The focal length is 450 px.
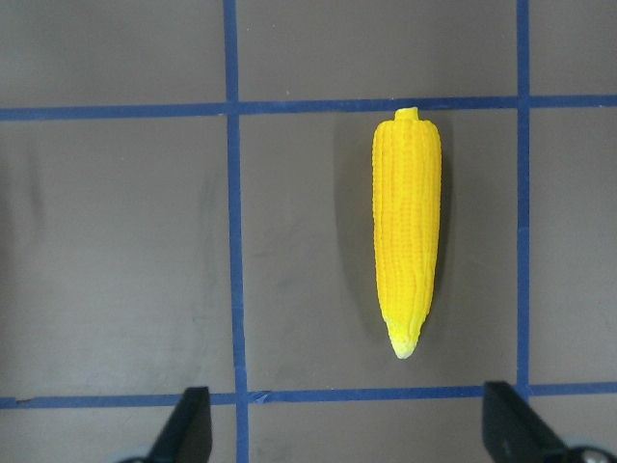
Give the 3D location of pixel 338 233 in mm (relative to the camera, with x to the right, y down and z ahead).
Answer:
(20, 4, 367)

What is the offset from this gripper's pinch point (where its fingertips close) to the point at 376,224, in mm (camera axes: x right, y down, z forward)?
(36, -63, 179)

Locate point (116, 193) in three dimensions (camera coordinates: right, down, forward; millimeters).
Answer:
(-162, -29, 363)

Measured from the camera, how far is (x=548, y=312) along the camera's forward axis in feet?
1.222

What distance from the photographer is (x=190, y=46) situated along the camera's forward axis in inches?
13.98

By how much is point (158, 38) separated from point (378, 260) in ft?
0.812

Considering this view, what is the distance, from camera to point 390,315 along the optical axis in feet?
1.112

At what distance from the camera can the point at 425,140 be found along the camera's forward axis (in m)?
0.320

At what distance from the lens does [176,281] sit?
0.369m

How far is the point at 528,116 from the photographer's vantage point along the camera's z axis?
36.1 centimetres

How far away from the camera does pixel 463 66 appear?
0.358 m

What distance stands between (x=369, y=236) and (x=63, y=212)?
9.92 inches

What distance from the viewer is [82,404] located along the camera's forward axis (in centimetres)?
37.6

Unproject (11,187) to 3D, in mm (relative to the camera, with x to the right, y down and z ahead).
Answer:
(-247, -33, 362)

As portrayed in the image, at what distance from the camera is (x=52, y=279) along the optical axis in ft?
1.207

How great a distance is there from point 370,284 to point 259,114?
16.6 cm

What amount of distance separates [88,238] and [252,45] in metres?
0.206

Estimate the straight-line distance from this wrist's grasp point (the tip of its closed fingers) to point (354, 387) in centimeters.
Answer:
23.0

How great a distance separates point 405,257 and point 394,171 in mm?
63

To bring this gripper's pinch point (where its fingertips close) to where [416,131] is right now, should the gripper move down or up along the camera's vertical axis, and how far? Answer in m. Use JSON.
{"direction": "up", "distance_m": 0.129}

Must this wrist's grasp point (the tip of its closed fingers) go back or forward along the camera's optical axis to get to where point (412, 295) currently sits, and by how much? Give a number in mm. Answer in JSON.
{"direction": "forward", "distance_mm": 170}

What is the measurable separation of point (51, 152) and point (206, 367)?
21.6 cm
